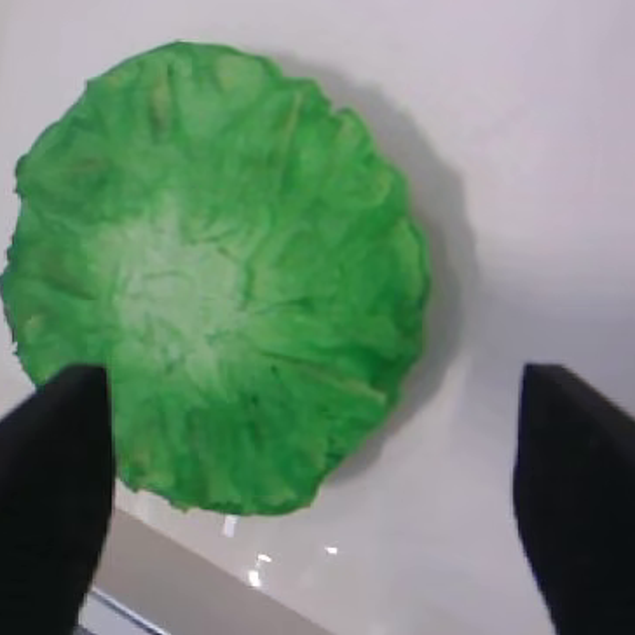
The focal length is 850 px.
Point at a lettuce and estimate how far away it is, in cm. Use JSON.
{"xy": [215, 274], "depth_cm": 20.3}
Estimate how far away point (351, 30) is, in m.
0.217
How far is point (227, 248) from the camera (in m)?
0.201
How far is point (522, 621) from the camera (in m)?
0.219
